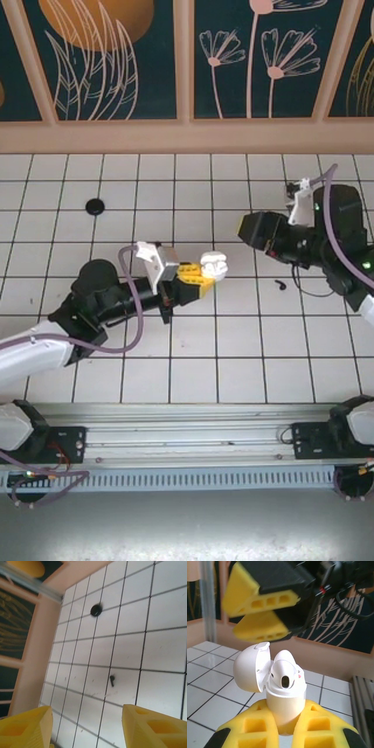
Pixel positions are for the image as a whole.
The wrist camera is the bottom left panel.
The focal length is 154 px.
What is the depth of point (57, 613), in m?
0.894
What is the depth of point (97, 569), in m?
0.632
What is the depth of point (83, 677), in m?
0.545
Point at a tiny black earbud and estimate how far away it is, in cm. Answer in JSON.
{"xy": [112, 679], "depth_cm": 43.6}
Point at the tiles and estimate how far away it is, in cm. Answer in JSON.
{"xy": [161, 659], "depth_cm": 34.9}
